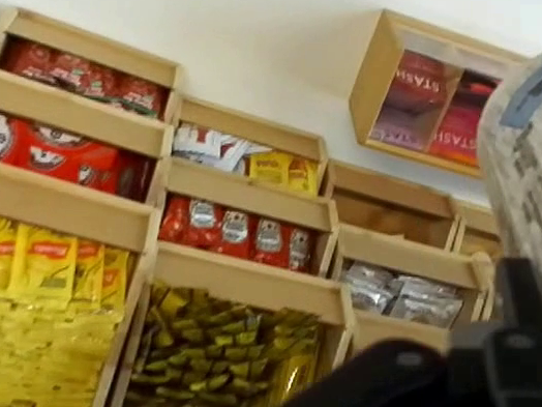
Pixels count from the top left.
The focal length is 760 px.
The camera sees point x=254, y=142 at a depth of 802mm.
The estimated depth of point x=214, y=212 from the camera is 690mm.
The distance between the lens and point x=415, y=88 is 732mm.
